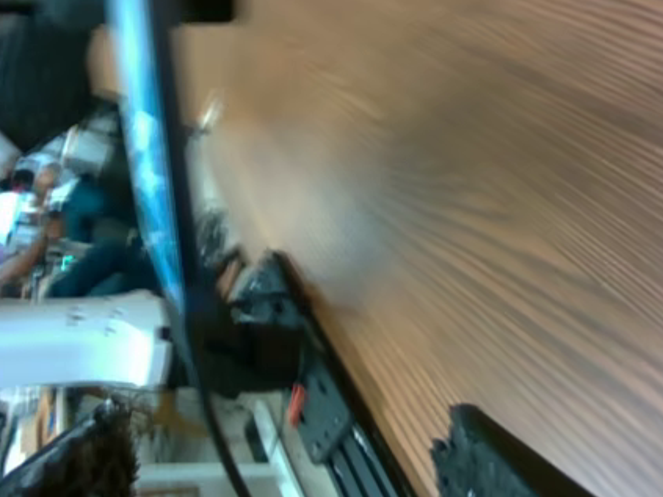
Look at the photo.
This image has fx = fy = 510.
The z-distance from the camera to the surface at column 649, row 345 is 0.28 m.
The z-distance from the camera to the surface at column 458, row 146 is 0.42 m.
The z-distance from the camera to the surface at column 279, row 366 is 0.46 m.
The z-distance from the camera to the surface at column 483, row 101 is 0.41 m.
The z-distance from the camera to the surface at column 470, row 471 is 0.08 m.
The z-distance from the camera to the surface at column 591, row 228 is 0.32 m.
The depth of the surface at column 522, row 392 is 0.33 m.
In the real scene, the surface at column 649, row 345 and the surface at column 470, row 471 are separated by 0.25 m, point to point.
